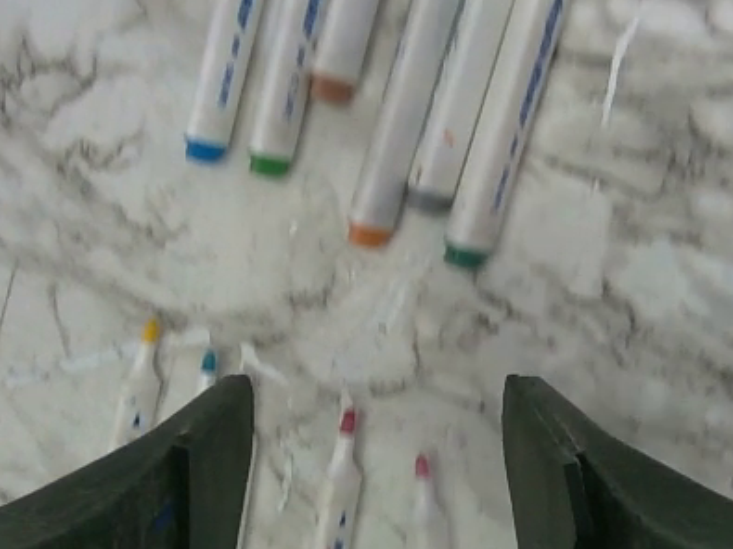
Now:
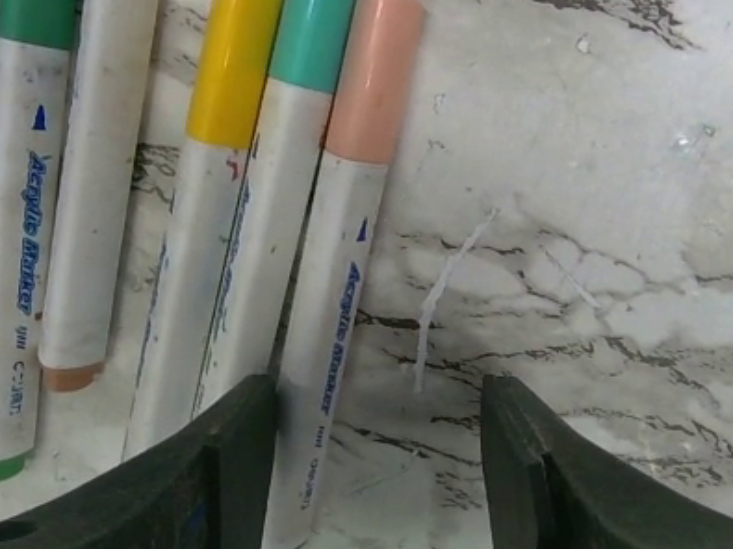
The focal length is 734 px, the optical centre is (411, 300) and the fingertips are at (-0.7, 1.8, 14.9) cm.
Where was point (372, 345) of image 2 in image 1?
[569, 82]
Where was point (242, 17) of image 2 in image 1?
out of view
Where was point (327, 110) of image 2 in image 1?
out of view
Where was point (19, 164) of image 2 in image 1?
out of view
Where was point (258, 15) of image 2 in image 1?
out of view
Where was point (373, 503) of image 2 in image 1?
[553, 232]
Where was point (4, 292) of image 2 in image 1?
[296, 14]
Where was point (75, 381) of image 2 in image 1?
[334, 92]
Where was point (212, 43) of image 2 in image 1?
out of view
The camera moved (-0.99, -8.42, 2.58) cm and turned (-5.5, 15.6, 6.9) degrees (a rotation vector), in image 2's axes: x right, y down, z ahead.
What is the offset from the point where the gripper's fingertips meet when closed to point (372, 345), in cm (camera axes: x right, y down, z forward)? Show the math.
Match in image 1: (569, 82)
Lens distortion: small
Corrected for the turn = (569, 82) rotated by (5.5, -15.6, -6.9) degrees = (337, 1)
Parallax in y = 1 - 345 = -344 px
Pixels from centre = 1 - 300 = -299 px
Depth = (focal length * move down - pixels from centre * move ahead) / parallax = (734 * (-8.42) - (-299) * 2.58) / (-344) = (-6180.28 - (-771.42)) / (-344) = -5408.86 / (-344) = 15.7 cm
Right of the camera = (x - centre x) * depth / focal length = (372 - 411) * 15.7 / 734 = -0.8 cm
Down from the camera = (y - centre y) * depth / focal length = (345 - 300) * 15.7 / 734 = 1.0 cm
From the fingertips = (right, down, depth) - fingertips = (-0.8, 1.0, 15.7) - (-0.7, 1.8, 14.9) = (-0.1, -0.8, 0.8) cm
Between the fingers? maybe
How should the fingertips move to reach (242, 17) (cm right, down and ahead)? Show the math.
Match in image 1: out of view, so can't triangulate
Depth by eye ~ 12.9 cm
Right of the camera = (x - centre x) * depth / focal length = (242 - 411) * 12.9 / 734 = -3.0 cm
Down from the camera = (y - centre y) * depth / focal length = (17 - 300) * 12.9 / 734 = -5.0 cm
From the fingertips = (right, down, depth) - fingertips = (-3.0, -5.0, 12.9) - (-0.7, 1.8, 14.9) = (-2.3, -6.8, -2.0) cm
Between the fingers? no
